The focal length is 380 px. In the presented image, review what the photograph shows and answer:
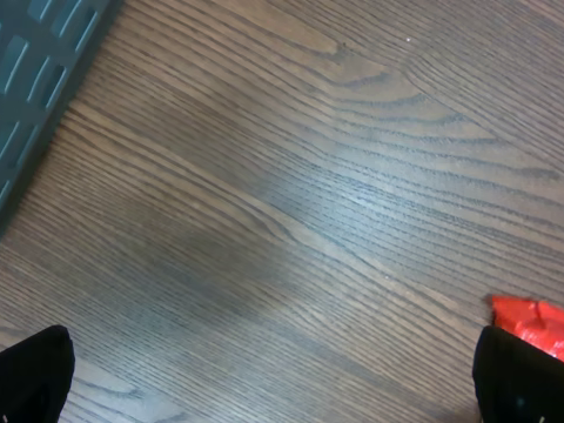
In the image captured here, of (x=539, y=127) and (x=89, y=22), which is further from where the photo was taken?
(x=539, y=127)

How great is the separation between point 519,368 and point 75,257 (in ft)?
0.882

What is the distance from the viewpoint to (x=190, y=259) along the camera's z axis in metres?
0.269

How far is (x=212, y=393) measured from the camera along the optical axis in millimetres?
275

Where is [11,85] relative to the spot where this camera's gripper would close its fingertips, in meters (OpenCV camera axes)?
(-0.120, -0.092, 0.075)

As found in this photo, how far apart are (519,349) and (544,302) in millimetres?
258

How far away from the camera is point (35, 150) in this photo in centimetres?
23.1

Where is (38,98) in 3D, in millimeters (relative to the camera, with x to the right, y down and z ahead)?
(-131, -61, 199)

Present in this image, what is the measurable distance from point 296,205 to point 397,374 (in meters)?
0.147

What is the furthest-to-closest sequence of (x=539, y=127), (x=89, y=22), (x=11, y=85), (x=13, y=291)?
(x=539, y=127) > (x=13, y=291) > (x=89, y=22) > (x=11, y=85)

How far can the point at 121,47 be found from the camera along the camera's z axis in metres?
0.259

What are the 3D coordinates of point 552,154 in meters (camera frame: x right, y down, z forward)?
(0.199, -0.042, 0.285)

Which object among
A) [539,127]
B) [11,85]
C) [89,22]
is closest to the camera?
[11,85]

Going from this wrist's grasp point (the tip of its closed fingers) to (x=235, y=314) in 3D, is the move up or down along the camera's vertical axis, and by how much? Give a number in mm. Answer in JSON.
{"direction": "down", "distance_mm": 40}

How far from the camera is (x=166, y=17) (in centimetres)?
26.0

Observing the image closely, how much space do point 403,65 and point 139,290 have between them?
24.7 cm

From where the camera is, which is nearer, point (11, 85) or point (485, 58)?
point (11, 85)

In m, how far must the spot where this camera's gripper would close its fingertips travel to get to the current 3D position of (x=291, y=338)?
0.192

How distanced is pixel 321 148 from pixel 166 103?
0.370ft

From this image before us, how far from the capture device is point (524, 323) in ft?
0.906

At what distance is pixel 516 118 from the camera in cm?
28.2

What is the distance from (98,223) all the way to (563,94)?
0.348 m

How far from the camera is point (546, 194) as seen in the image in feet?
0.940

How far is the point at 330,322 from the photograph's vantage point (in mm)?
279

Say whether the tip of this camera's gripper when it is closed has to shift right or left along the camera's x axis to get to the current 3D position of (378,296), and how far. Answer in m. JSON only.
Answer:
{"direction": "right", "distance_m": 0.075}

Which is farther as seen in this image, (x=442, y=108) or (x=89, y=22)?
(x=442, y=108)

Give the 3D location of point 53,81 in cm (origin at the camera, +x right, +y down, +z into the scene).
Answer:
(-12.6, -7.2, 20.5)
